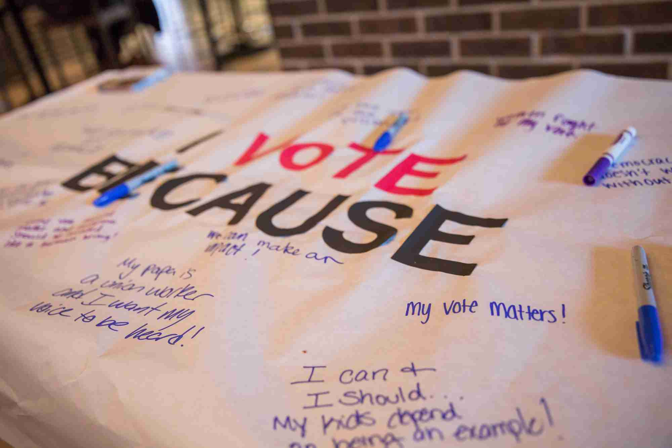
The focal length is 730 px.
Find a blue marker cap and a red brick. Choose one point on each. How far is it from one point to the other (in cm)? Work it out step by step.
Blue marker cap: at (649, 334), depth ≈ 59.1 cm
Red brick: at (583, 44), depth ≈ 145.9 cm
Difference across the image ≈ 50.9 cm
Depth difference = 145.9 − 59.1 = 86.8 cm
Total distance = √(difference across the image² + depth difference²) = √(50.9² + 86.8²) = 100.6 cm
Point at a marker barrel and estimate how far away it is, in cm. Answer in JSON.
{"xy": [642, 278], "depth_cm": 64.6}
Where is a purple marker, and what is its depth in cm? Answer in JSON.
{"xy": [610, 156], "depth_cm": 82.0}
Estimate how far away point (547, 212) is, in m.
0.77
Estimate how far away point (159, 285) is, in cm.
76.0
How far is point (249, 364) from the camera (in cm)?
63.7
